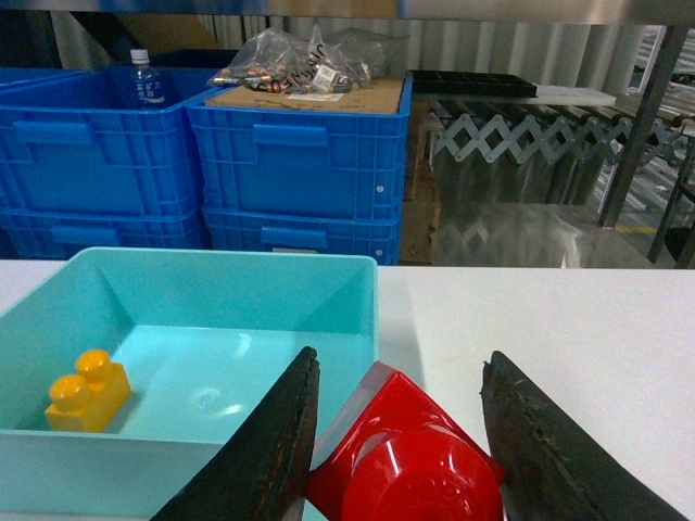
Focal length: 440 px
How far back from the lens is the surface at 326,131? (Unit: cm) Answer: 59 centimeters
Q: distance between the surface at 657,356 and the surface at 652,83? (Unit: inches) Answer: 40 inches
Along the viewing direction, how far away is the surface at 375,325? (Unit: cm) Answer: 36 centimeters
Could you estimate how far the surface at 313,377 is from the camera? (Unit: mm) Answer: 91 millimeters
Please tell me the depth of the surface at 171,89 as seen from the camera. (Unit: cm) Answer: 93 centimeters
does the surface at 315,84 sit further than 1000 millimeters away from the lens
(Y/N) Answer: N
